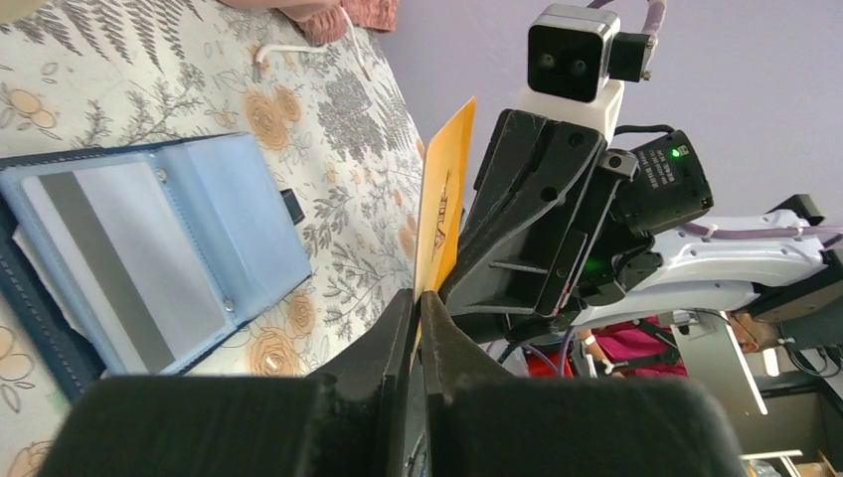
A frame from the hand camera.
With the camera turning rightward, would whatever is at the centre of the current view leave the shot later or earlier than the card holder at [156, 226]? -> later
To spot the card holder at [156, 226] near the beginning of an edge-to-edge sweep of the photo, should the sweep begin at the right or left edge? -> left
